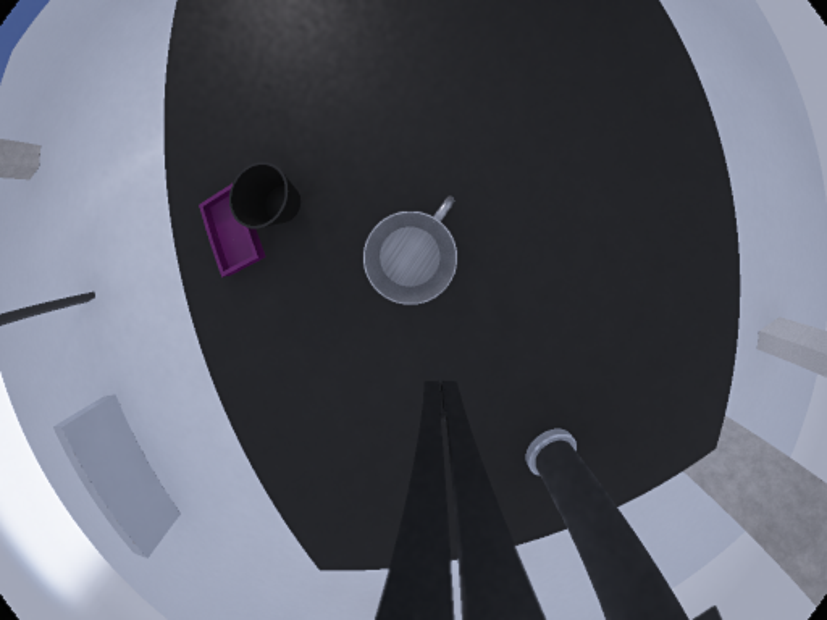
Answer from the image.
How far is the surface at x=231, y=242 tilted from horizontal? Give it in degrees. 1°
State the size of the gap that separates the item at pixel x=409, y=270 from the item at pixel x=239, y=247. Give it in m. 0.156 m
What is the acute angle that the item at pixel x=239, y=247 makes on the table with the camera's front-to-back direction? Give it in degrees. 16°
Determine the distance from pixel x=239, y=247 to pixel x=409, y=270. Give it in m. 0.243 m
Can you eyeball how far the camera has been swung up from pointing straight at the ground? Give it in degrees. 11°
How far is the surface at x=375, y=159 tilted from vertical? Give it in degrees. 90°
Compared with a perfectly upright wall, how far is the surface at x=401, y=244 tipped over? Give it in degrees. 90°
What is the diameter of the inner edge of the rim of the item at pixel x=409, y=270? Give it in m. 0.095 m
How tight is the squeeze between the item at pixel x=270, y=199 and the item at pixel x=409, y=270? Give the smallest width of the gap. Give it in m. 0.103 m
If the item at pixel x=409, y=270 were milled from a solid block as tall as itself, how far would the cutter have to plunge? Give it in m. 0.079 m
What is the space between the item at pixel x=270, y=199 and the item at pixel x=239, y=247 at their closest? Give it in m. 0.019 m
